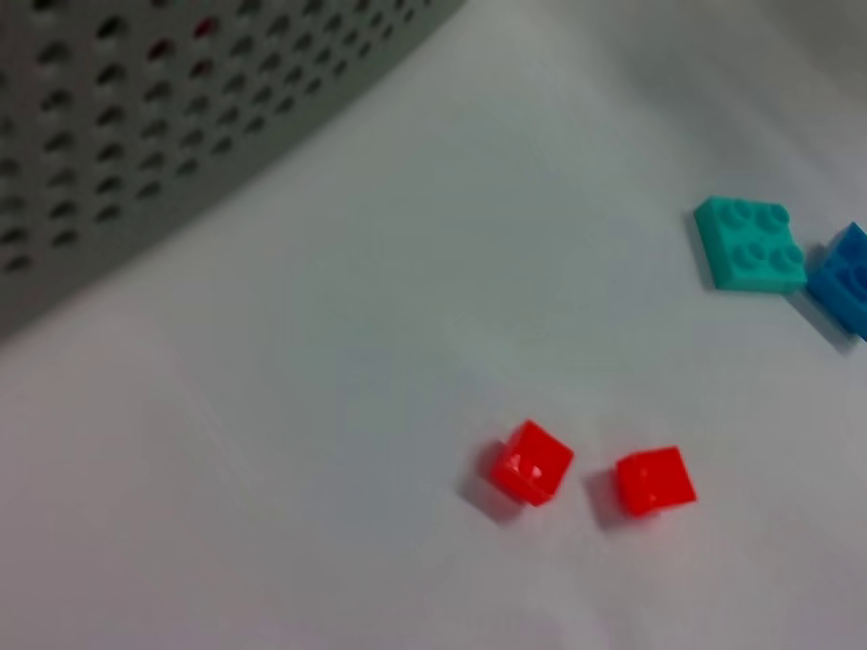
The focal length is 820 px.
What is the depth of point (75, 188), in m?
0.15
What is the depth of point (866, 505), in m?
0.26
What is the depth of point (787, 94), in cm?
34.0
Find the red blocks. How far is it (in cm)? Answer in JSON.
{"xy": [533, 463], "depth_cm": 21.3}
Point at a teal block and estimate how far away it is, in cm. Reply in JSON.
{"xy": [751, 245], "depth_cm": 27.7}
